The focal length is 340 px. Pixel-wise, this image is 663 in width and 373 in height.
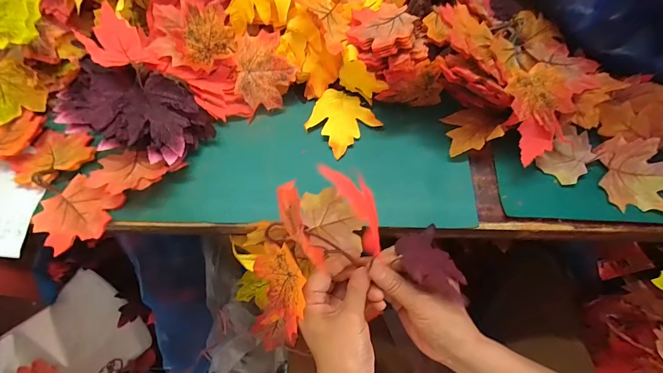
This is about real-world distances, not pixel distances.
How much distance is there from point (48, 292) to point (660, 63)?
1277 millimetres

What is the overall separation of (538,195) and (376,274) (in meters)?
0.22

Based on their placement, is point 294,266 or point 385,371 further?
point 385,371

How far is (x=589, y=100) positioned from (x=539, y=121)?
67 millimetres

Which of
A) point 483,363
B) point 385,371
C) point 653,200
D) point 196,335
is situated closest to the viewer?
point 483,363

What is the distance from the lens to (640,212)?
0.38 metres

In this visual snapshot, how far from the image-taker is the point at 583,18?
1.331ft

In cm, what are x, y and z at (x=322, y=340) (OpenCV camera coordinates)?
(-0.8, 13.5, 29.5)

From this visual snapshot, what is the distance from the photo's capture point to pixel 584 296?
0.80m

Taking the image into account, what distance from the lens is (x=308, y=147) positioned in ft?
1.41

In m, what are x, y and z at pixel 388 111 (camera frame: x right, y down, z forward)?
(0.076, -0.100, 0.449)

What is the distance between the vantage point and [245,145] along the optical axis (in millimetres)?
437

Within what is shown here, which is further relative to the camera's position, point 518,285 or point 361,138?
point 518,285

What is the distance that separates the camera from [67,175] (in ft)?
1.37

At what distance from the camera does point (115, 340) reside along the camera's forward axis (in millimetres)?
873

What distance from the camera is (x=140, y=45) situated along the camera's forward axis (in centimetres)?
42.6

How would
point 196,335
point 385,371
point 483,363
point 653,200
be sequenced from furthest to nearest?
point 196,335 → point 385,371 → point 653,200 → point 483,363

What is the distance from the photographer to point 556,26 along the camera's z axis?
0.45 m

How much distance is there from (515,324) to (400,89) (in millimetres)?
701

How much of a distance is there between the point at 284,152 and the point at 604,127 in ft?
1.31

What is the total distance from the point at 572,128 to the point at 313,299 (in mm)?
372

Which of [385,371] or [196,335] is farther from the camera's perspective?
[196,335]

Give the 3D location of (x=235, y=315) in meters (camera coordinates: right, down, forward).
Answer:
(-0.203, 0.274, 0.713)
